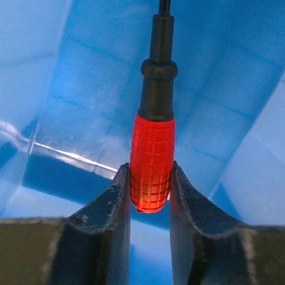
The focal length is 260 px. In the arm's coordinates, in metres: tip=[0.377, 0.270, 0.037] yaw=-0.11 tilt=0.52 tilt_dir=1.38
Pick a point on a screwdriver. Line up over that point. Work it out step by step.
Screwdriver: pixel (152, 148)
Where the gripper would land: (151, 171)
Error right in the picture ≈ -0.001 m
Error up in the picture ≈ 0.023 m
Picture right, in the arm's axes = (cos(yaw), sin(yaw)) = (cos(-0.11), sin(-0.11)) = (0.994, -0.110)
Picture up, in the arm's axes = (-sin(yaw), cos(yaw)) = (0.110, 0.994)
Move = error right * picture right + error up * picture up = -0.001 * (0.994, -0.110) + 0.023 * (0.110, 0.994) = (0.002, 0.023) m
New position = tip + move = (0.377, 0.270) + (0.002, 0.023) = (0.379, 0.293) m
Length of the move = sqrt(0.002^2 + 0.023^2) = 0.023 m
Lined up already (within 0.02 m)? 0.023 >= 0.02, so no
